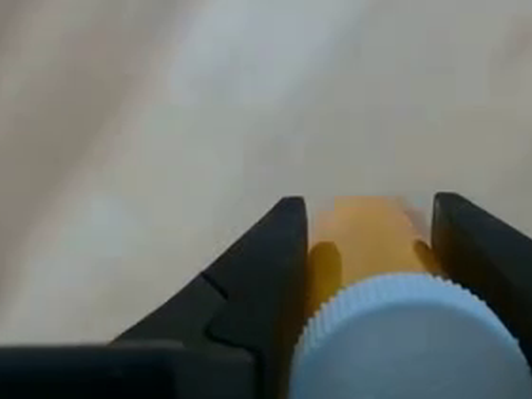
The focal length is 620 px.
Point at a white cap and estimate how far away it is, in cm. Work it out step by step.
Position in the image: (417, 369)
Edges: (291, 363), (527, 363)
Apparent span = 527 - 291 = 236 px
True span ≈ 2.5 cm
Depth = focal length × true span / apparent span = 620 × 2.5 / 236 = 6.6 cm
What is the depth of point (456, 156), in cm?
19.6
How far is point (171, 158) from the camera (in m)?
0.204
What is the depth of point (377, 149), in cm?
19.8
